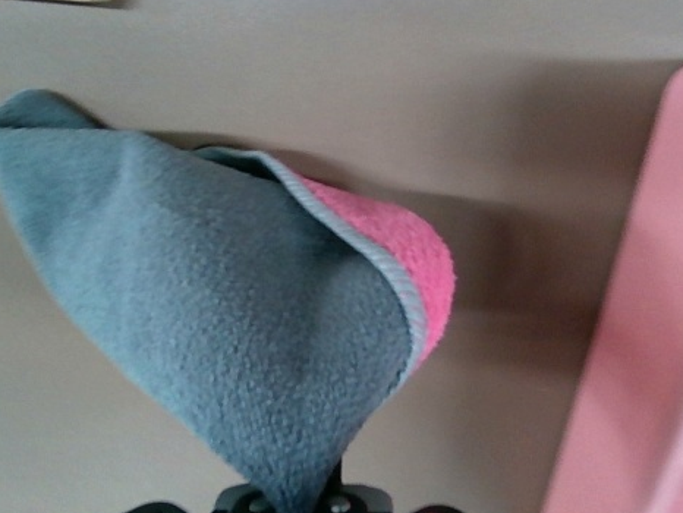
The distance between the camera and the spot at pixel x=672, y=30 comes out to 20.4 centimeters.
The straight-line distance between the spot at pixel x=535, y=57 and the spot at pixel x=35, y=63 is 20.5 centimeters.
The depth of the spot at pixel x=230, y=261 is 15.5 centimeters.
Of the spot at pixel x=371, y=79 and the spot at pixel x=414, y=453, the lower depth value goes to the spot at pixel x=371, y=79.
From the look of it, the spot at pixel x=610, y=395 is 22.8 centimeters from the camera.
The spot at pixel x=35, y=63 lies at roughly 24.0 centimeters from the camera.
